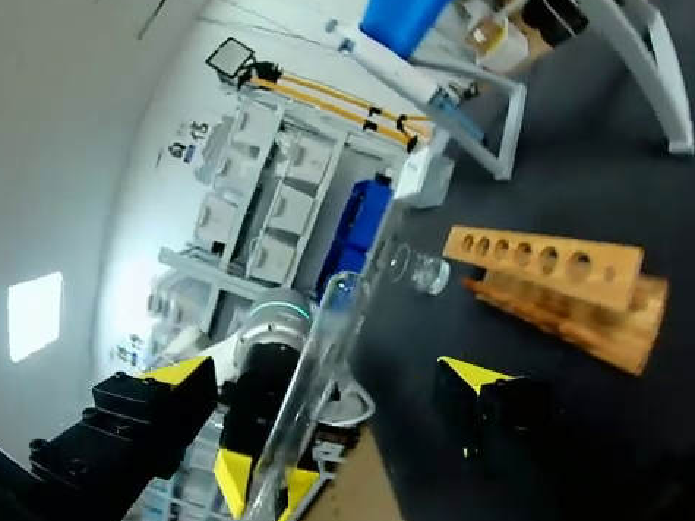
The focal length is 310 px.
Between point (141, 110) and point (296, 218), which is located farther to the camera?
point (141, 110)

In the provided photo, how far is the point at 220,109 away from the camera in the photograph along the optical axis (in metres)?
2.146

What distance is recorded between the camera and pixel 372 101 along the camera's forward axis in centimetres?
230.6

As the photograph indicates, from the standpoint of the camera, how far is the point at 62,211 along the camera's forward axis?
1433mm

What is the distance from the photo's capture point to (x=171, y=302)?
179.8 cm

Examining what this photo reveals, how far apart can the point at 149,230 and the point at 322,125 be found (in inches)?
65.29

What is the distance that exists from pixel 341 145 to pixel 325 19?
1.497 m

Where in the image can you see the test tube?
(343, 306)

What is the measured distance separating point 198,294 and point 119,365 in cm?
150.8

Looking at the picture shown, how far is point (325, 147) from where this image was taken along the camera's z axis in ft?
5.846

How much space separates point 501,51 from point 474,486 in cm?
226.4

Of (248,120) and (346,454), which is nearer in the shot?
(248,120)

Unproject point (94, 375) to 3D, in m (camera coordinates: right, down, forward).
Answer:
(-2.667, 1.267, 2.294)

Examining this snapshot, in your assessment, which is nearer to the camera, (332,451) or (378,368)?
(378,368)

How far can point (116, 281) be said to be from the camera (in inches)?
87.18

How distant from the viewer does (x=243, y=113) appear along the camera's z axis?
1696 millimetres

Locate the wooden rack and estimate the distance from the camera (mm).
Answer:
[555,277], 175 mm

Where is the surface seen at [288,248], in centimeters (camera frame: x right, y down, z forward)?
(-35.1, -7.5, 183.3)

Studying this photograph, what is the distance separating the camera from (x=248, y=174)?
1.799 meters
